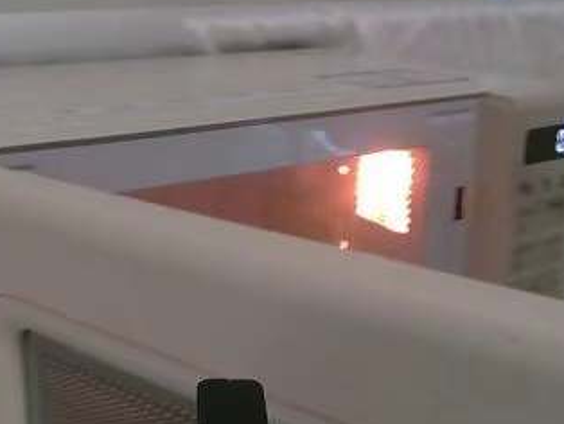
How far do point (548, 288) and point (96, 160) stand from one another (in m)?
0.360

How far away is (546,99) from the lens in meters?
0.478

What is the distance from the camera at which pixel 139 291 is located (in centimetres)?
21.4

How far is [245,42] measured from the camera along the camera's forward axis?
67.8cm

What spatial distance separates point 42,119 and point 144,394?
0.561 feet

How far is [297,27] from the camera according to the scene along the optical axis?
2.347 ft

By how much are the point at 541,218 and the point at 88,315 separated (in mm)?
361

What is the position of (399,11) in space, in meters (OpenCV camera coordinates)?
(0.130, -0.224, 0.799)

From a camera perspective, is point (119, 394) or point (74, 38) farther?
point (74, 38)

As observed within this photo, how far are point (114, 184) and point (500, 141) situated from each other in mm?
269

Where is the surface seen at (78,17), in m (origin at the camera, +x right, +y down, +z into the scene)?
(-0.174, -0.167, 0.583)

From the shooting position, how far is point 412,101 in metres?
0.434

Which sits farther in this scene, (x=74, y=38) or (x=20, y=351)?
(x=74, y=38)

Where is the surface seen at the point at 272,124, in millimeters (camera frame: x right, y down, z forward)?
(-5, -44, 360)

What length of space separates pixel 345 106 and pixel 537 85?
170mm

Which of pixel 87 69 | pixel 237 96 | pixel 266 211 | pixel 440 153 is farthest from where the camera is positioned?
pixel 87 69

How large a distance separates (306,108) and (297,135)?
0.068ft

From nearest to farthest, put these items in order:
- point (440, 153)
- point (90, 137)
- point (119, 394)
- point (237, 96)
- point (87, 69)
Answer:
point (119, 394) < point (90, 137) < point (237, 96) < point (440, 153) < point (87, 69)

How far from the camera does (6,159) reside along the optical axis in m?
0.282

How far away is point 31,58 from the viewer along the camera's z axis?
55.6 centimetres

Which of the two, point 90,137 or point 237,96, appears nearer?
point 90,137

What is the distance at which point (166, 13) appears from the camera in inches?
24.94

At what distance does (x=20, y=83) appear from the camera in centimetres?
45.9
